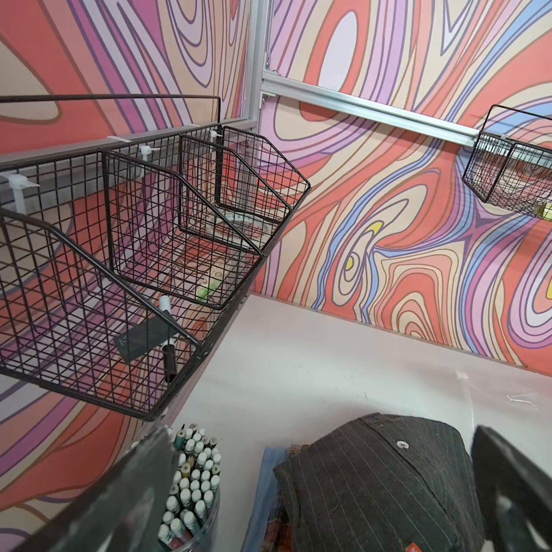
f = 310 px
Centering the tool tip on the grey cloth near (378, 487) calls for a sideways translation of 4.9 cm to the right.
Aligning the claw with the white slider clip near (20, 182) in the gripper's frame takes 18.5 cm to the left and 4.8 cm up.
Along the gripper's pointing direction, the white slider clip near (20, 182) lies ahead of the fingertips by 13.0 cm.
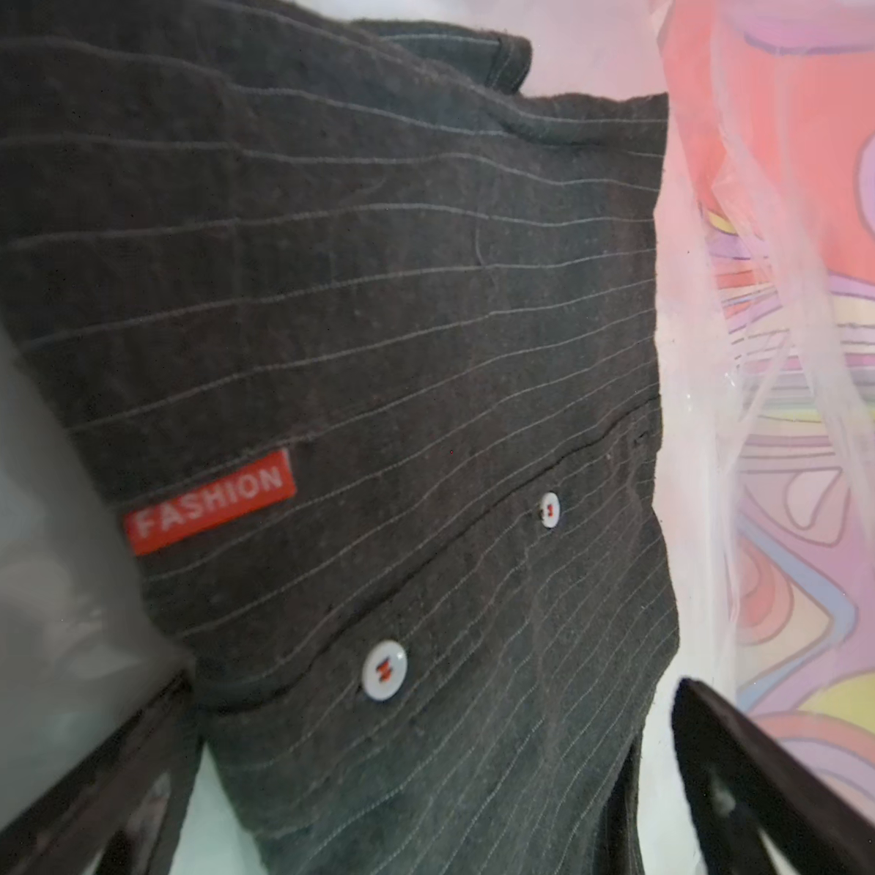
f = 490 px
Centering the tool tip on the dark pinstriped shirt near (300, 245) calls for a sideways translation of 2.6 cm to the left.
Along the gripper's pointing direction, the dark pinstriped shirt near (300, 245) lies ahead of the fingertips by 4.0 cm.
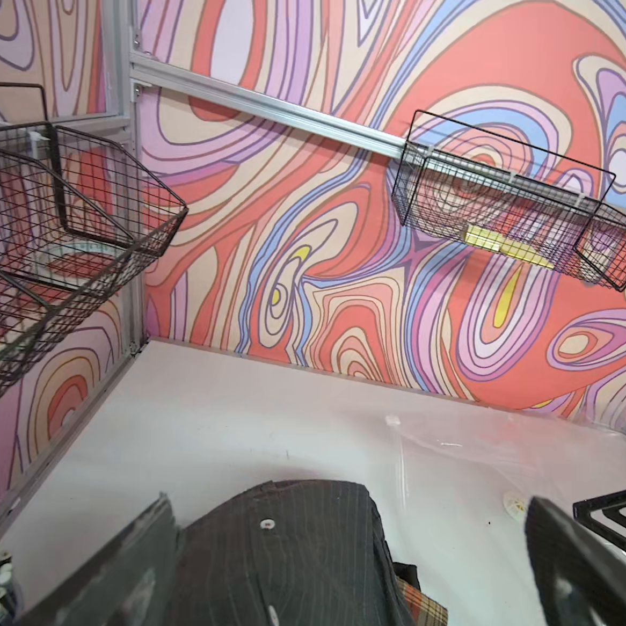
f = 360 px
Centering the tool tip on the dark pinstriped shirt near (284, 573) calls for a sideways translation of 4.5 cm to the left.
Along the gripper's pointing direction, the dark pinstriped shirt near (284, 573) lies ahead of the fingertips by 8.5 cm.
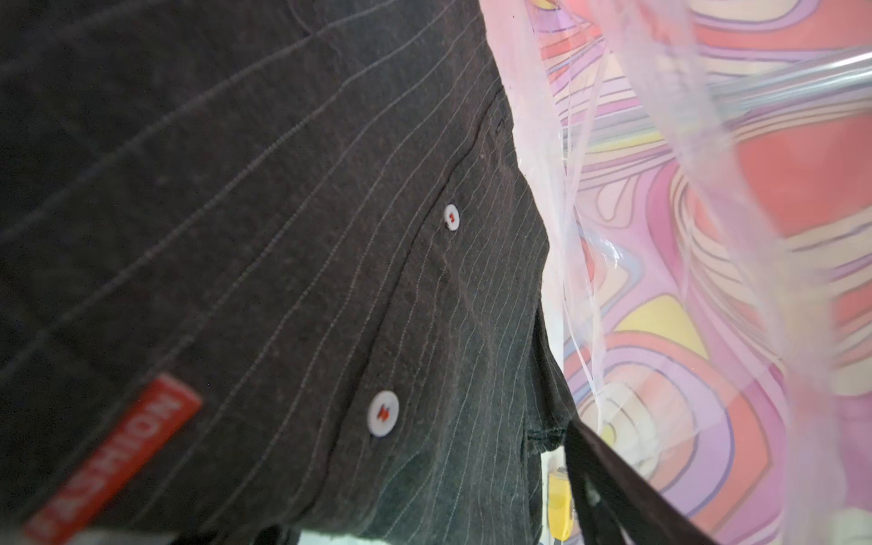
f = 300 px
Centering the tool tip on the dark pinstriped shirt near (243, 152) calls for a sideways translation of 3.6 cm to the left.
